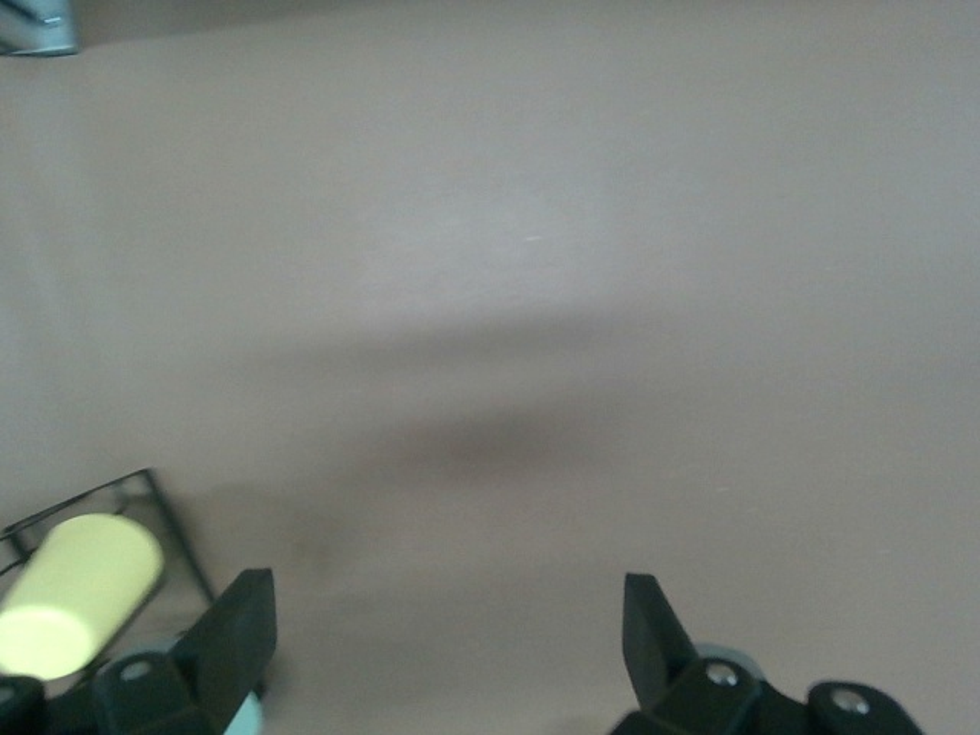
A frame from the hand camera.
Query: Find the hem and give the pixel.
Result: I can't spot any hem.
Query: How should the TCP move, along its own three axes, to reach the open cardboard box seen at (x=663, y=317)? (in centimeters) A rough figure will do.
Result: No open cardboard box in view, so I can't say.
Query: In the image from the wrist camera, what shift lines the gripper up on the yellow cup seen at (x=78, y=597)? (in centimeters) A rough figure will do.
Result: 24 cm left / 10 cm down.
